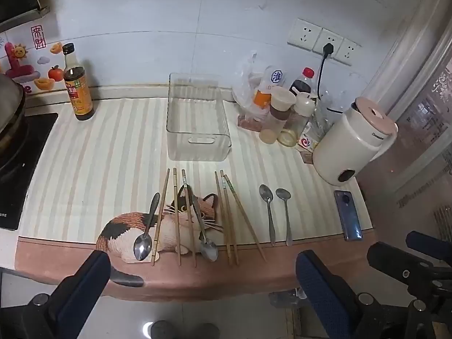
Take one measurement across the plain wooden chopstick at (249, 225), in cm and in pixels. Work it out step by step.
True size ≈ 23.5 cm
Edges: (225, 174), (266, 262)
Size in the image = √((266 − 225)² + (262 − 174)²) = 97 px
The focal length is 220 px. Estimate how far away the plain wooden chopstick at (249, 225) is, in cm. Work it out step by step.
Distance = focal length × true size / size in the image = 220 × 23.5 / 97 = 53.3 cm
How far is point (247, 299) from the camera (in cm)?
114.4
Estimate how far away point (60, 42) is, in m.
0.450
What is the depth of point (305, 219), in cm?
53.4
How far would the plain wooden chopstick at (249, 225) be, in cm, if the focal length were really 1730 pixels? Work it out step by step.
Distance = focal length × true size / size in the image = 1730 × 23.5 / 97 = 419.1 cm
